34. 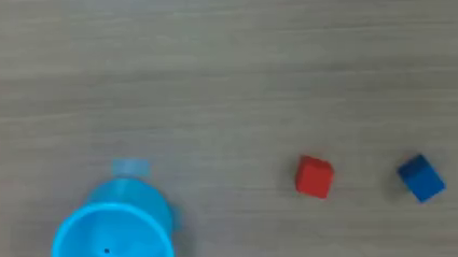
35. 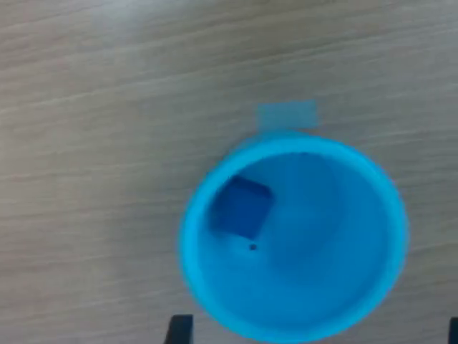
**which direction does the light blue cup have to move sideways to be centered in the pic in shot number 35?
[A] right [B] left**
B

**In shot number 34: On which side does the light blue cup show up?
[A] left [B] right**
A

